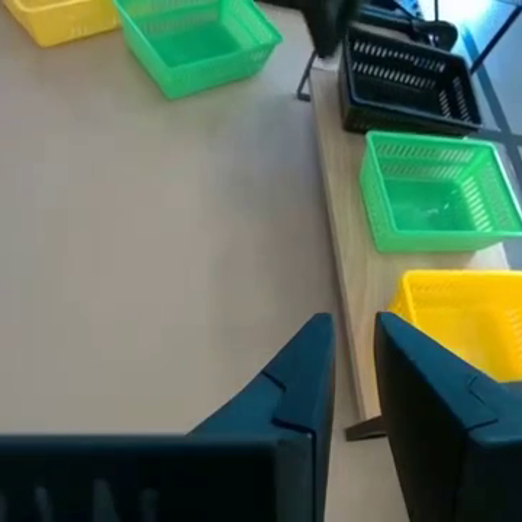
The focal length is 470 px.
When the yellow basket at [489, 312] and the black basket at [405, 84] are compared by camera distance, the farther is the black basket.
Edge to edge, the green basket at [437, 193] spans 152 millimeters.
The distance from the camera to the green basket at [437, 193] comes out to 513 millimeters.
